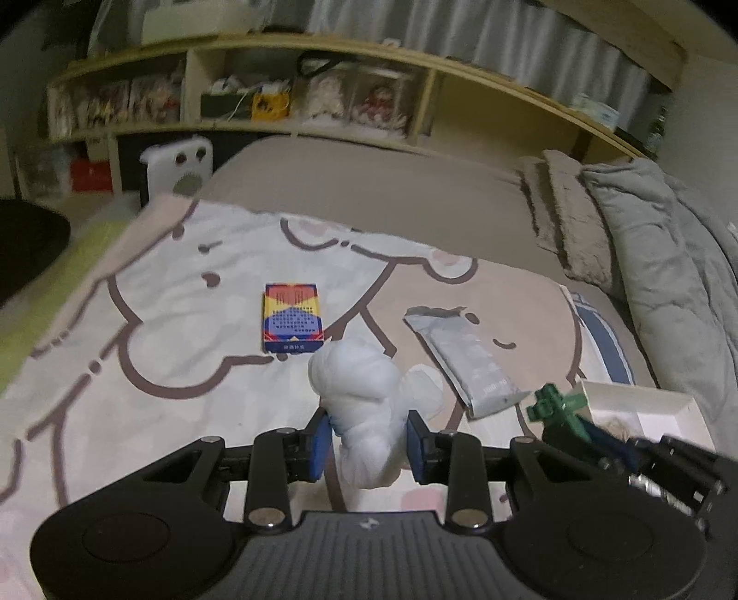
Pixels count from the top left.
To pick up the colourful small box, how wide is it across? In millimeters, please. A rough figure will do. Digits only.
59
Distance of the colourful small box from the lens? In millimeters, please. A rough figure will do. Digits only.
338
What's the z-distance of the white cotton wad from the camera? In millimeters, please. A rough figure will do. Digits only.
135
